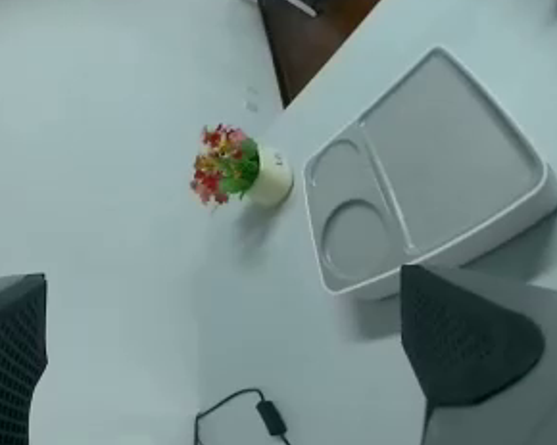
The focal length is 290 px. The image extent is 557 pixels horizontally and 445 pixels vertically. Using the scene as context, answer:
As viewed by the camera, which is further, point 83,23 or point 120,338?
point 83,23

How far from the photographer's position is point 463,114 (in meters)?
0.263

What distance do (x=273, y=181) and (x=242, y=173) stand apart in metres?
0.064

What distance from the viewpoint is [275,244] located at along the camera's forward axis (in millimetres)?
605

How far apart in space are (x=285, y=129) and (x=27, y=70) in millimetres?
1138

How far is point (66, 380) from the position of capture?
0.648 meters

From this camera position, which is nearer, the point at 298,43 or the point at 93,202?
the point at 93,202

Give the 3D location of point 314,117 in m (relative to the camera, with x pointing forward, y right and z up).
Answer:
(0.589, 0.080, 0.215)

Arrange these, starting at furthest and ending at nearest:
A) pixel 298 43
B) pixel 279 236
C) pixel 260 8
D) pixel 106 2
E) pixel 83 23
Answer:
pixel 260 8, pixel 298 43, pixel 106 2, pixel 83 23, pixel 279 236

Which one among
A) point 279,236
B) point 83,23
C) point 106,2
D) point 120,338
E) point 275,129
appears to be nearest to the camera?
point 279,236

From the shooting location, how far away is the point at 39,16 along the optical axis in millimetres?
902

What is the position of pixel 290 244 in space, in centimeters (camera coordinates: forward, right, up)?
(56.9, 2.3, -4.2)

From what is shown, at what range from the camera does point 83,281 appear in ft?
2.536

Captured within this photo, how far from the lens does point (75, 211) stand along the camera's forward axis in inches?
32.32

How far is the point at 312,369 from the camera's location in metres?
0.456

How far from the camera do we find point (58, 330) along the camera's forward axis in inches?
26.81

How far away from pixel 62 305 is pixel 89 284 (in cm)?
10.1

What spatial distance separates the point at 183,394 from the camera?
2.642ft

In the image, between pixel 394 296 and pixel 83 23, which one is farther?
pixel 83 23

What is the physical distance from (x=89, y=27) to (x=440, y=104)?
1714 millimetres

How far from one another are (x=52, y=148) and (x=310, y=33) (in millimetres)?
2040

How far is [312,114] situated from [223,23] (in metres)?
2.119

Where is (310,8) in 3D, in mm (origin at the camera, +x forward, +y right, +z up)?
(1890, 326, 1644)
